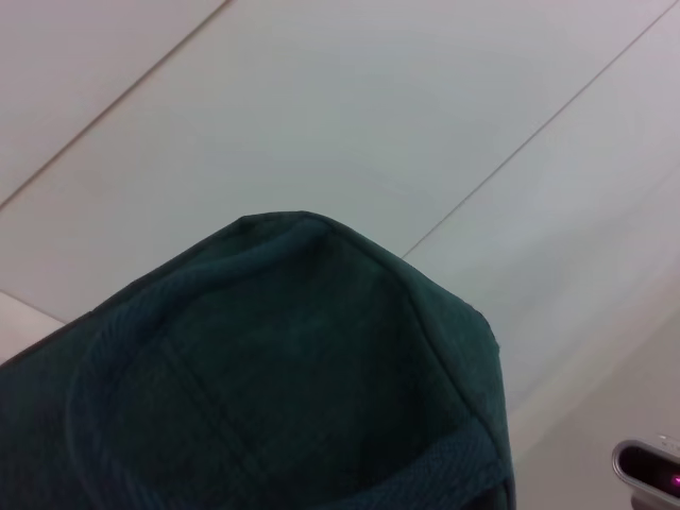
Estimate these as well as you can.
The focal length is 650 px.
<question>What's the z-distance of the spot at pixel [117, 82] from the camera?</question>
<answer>It's about 0.40 m away.</answer>
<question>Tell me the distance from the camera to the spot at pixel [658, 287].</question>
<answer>Depth: 1.31 m.</answer>
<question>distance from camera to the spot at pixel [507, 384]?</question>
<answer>I'd say 1.14 m.</answer>
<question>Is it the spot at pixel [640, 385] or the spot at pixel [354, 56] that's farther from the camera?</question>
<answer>That's the spot at pixel [640, 385].</answer>
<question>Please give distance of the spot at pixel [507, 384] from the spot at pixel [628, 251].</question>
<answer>Around 0.30 m, point to point.</answer>
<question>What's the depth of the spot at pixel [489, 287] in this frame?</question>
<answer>The camera is 0.86 m from the spot at pixel [489, 287].</answer>
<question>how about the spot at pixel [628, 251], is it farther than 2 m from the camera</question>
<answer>No</answer>
